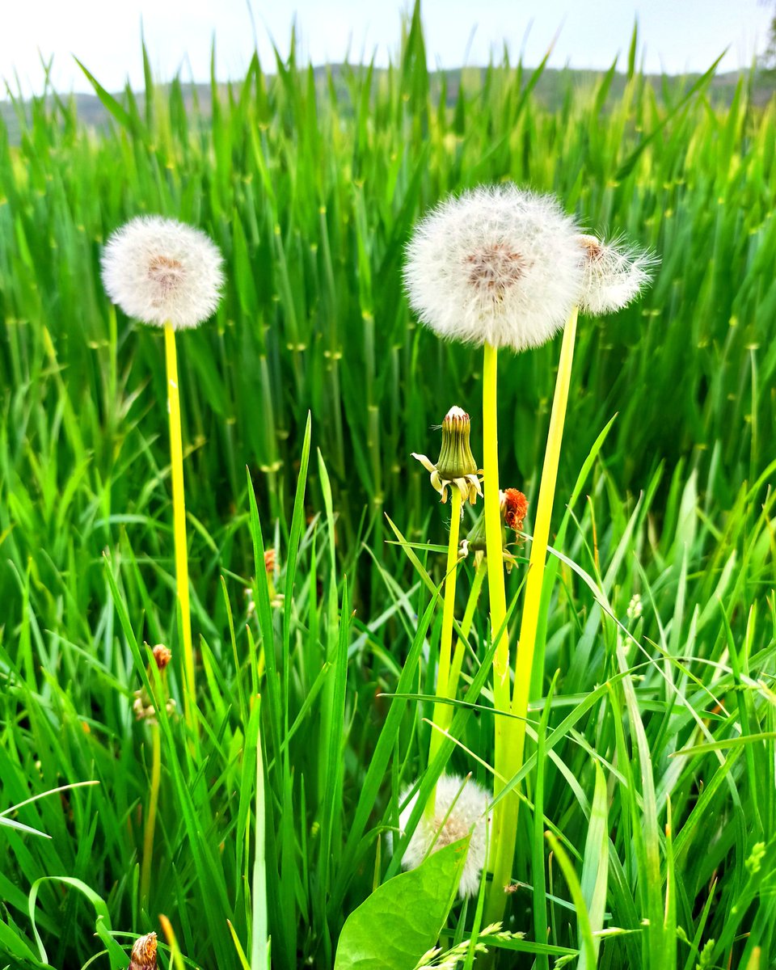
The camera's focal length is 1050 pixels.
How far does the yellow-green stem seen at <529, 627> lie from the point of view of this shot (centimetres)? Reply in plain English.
Roughly 30.5 centimetres from the viewpoint.
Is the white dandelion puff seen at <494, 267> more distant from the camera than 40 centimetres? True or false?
False.
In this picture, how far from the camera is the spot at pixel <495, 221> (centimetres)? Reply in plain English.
About 29.8 centimetres from the camera.
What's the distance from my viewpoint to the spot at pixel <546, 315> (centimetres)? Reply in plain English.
The depth is 29.1 centimetres.
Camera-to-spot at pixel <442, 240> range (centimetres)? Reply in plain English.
Roughly 30.3 centimetres from the viewpoint.
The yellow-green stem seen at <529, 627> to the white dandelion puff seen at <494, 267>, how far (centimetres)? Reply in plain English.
Looks like 10.4 centimetres.
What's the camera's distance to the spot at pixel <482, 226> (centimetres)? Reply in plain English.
About 29.8 centimetres.
